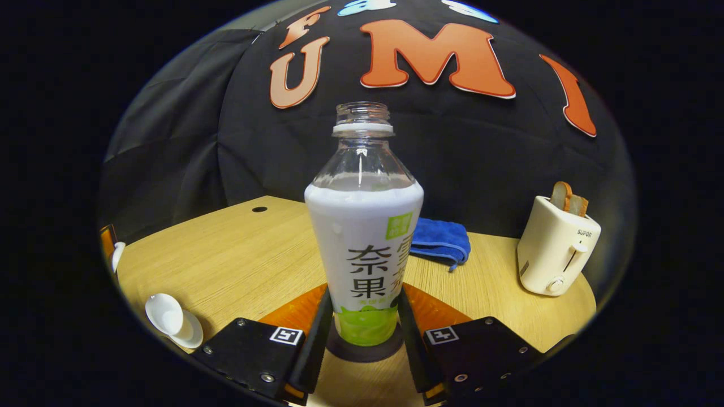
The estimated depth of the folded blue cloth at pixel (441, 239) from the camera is 11.7 in.
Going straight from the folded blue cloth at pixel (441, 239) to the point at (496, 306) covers 6.6 in.
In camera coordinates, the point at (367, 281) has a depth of 3.4 in.
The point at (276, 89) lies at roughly 16.3 in from the camera.
